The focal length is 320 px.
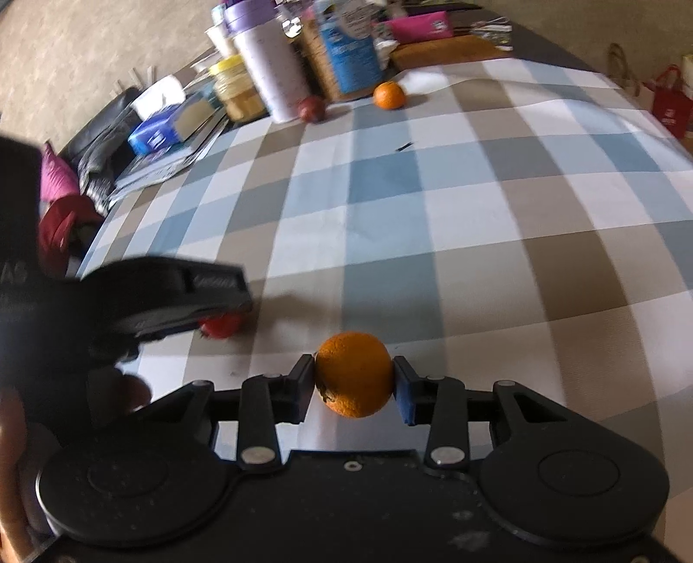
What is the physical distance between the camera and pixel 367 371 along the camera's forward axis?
0.391 ft

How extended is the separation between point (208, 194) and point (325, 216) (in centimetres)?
18.4

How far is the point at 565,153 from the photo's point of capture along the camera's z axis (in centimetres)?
23.3

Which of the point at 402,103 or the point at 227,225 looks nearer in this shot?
the point at 227,225

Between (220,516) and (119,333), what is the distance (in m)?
0.090

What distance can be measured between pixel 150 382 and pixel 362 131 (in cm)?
32.7

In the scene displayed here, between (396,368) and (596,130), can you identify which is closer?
(396,368)

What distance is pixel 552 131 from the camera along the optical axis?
25.3 cm

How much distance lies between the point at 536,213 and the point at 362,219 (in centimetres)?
13.5

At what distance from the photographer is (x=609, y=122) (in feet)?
0.778

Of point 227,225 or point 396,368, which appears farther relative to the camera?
point 227,225

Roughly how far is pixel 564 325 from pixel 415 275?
0.101 m

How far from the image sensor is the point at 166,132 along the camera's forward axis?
1.461ft

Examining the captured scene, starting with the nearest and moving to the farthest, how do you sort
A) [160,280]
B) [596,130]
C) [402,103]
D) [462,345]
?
[160,280], [462,345], [596,130], [402,103]

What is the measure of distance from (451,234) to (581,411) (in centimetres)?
14.5

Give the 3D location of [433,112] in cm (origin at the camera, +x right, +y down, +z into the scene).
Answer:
(8.8, -19.1, 31.7)

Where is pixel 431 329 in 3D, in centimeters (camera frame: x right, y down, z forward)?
(4.5, 2.7, 18.4)

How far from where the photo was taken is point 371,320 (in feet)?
0.652

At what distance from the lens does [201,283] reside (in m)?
0.116

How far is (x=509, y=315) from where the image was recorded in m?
0.174

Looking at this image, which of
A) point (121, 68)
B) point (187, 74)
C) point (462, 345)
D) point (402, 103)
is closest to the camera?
point (462, 345)

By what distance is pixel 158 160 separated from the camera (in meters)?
0.460

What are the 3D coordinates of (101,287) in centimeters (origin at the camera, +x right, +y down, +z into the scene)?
(-8.3, 0.1, 8.2)
